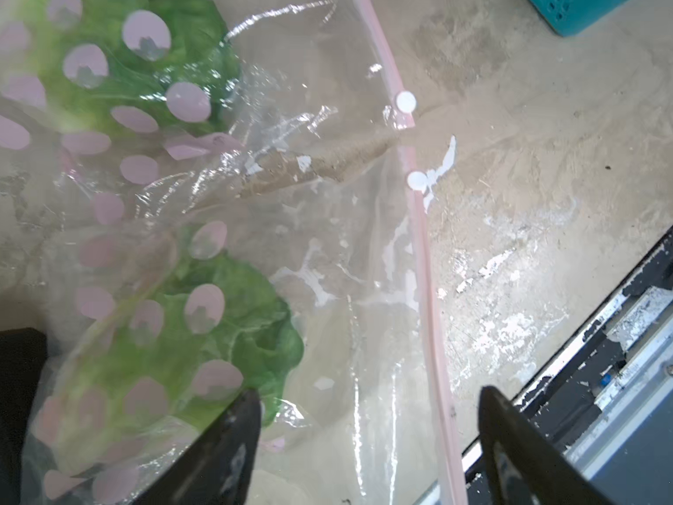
Operator: For the tool to point directly at the teal basket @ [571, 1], does it move up or down in the camera picture?
Robot: Up in the wrist-cam view.
Operator: What lateral offset separates the teal basket from the gripper's fingertips? I need it in cm.
Robot: My estimate is 16.6 cm right.
Operator: Compute the distance along the gripper's forward axis from the finger tips to the teal basket. I need it in cm.
Robot: The teal basket: 23.9 cm.
